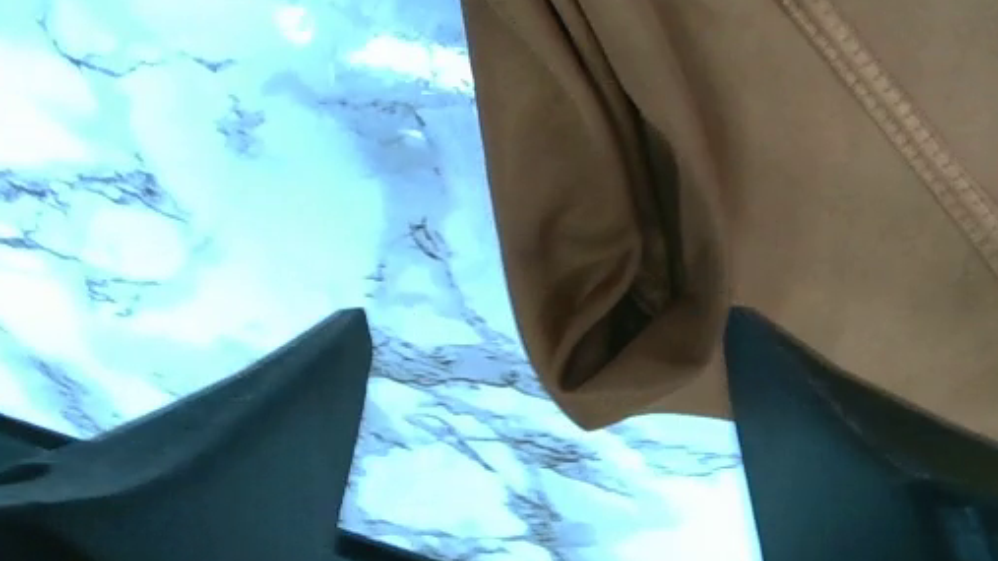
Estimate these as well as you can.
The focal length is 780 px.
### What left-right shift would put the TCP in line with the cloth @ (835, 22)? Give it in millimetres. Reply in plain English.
Something like 65 millimetres right.

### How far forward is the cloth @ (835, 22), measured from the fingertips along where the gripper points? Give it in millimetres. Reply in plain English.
Approx. 64 millimetres.

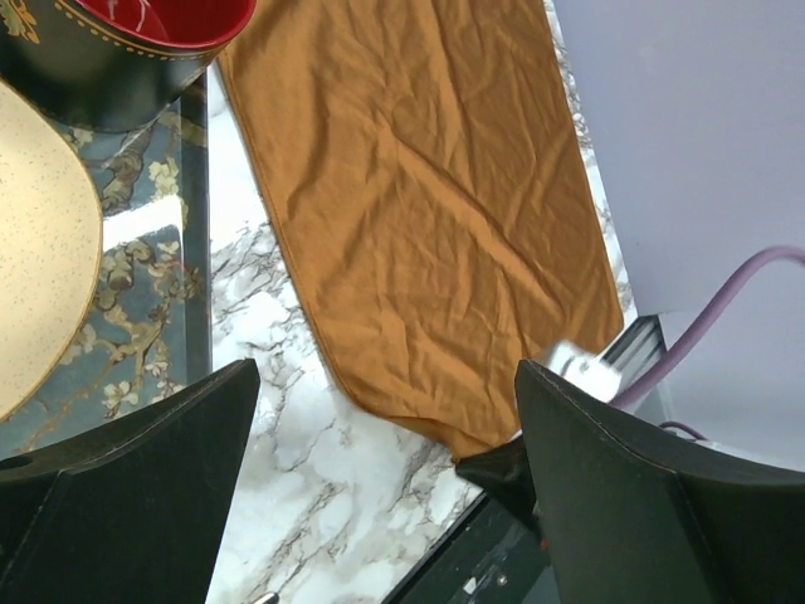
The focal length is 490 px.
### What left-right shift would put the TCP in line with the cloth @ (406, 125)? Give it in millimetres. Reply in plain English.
Something like 8 millimetres right.

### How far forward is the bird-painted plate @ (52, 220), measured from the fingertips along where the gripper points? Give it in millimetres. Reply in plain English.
Approx. 117 millimetres.

